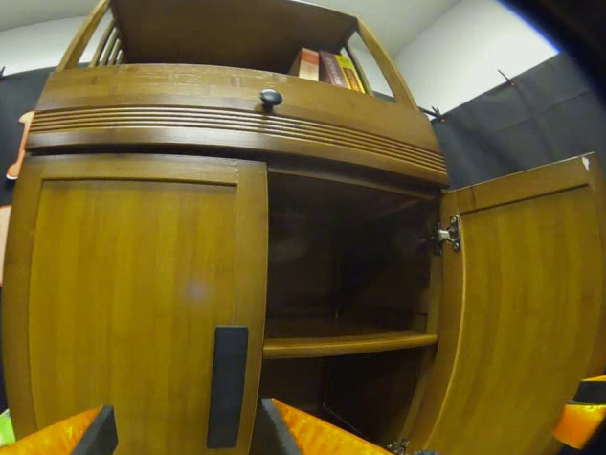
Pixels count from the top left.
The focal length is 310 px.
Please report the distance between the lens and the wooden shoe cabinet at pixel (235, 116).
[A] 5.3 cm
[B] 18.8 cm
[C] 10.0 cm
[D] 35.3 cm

D

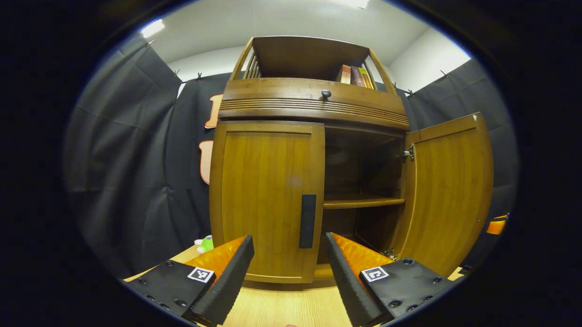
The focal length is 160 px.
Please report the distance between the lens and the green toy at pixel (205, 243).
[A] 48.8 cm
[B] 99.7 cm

A

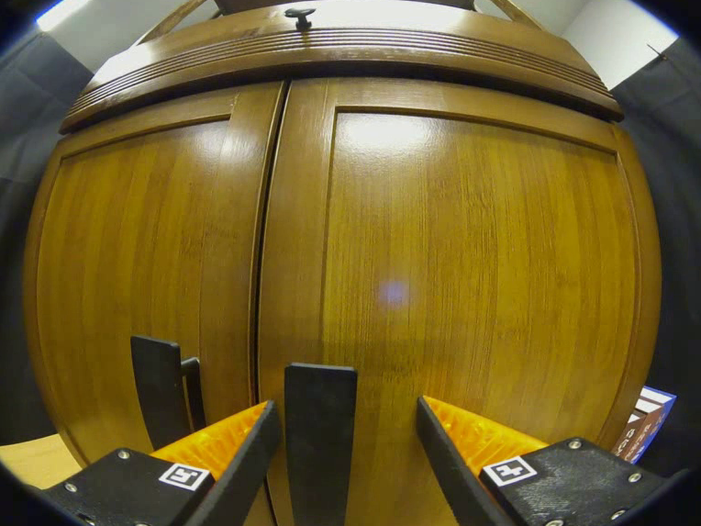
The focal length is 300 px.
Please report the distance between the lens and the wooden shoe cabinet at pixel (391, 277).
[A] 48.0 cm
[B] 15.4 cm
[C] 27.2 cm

B

